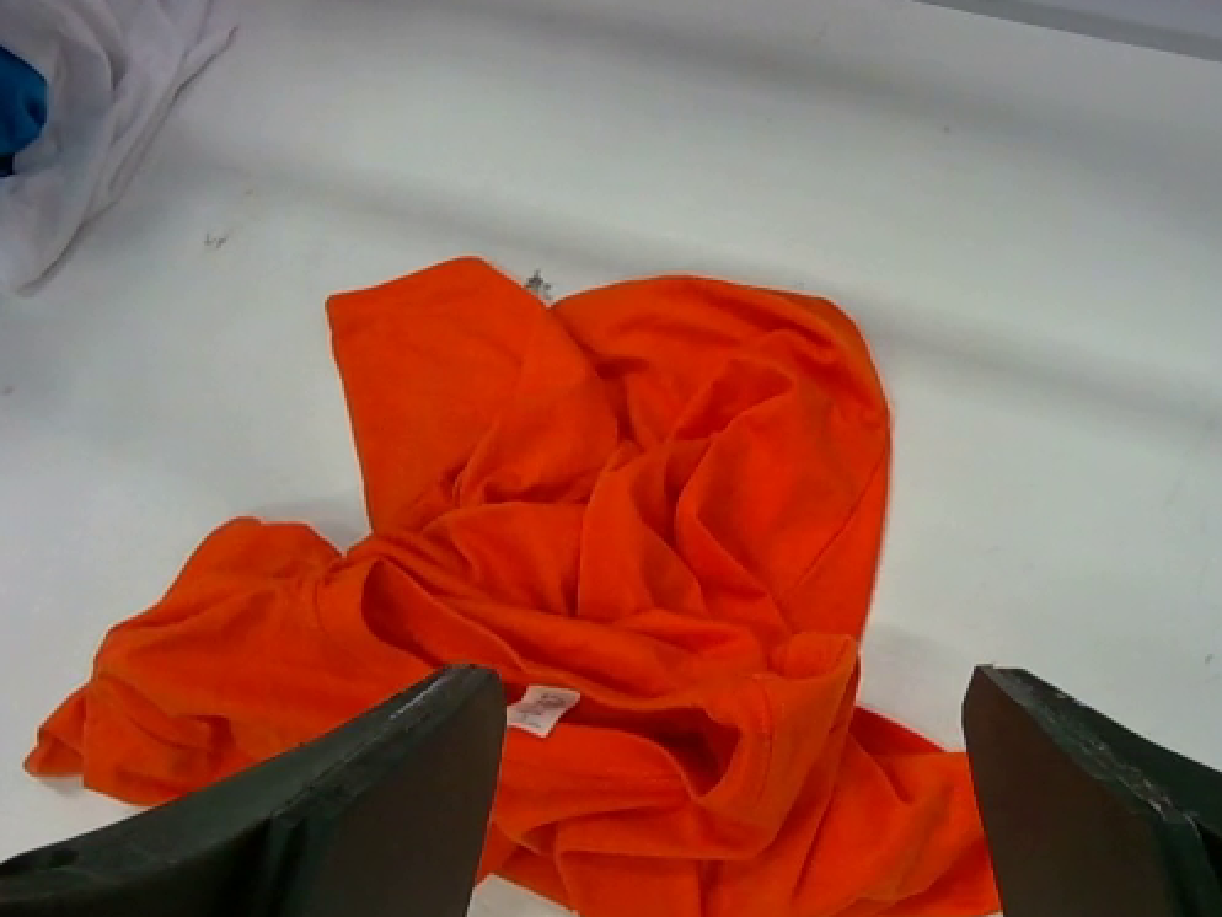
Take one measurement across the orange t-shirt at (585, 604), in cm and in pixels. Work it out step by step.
Real span: about 29.6 cm
Edges: (497, 876), (693, 278)
Span in pixels = sqrt((693 - 497)^2 + (876 - 278)^2) = 629 px
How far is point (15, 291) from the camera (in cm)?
55.1
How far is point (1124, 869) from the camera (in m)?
0.09
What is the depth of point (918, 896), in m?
0.39
